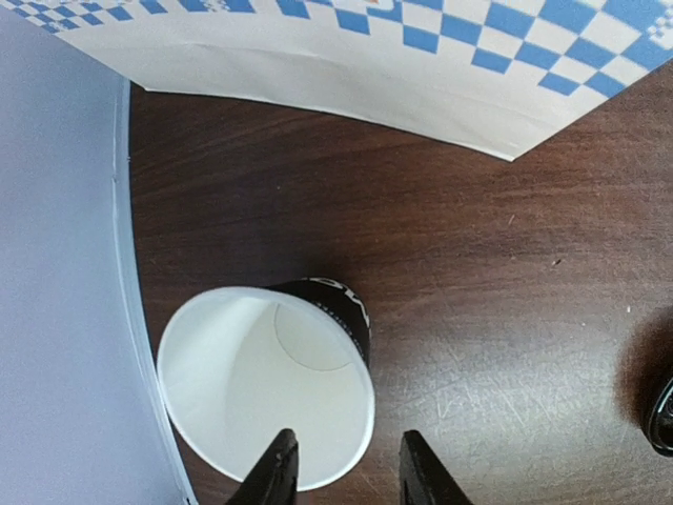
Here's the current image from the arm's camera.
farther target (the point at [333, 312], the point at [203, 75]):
The point at [203, 75].
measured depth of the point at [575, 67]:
75 mm.
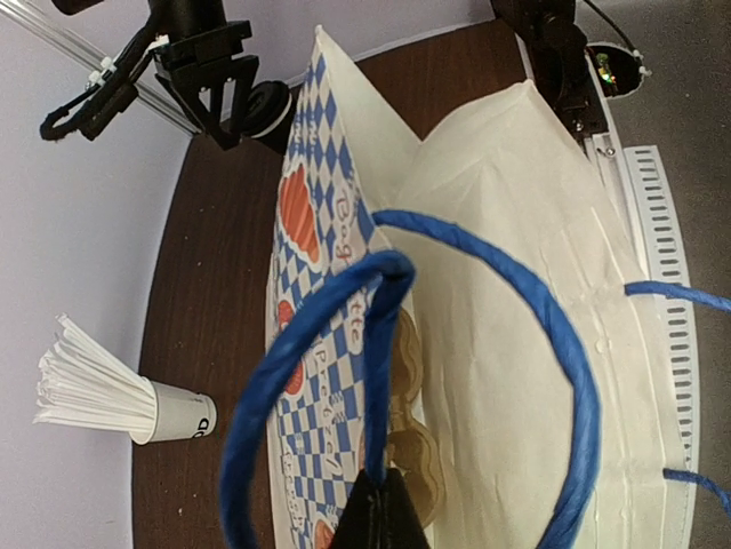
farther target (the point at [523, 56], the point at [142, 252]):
The point at [142, 252].
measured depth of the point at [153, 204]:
720 mm.
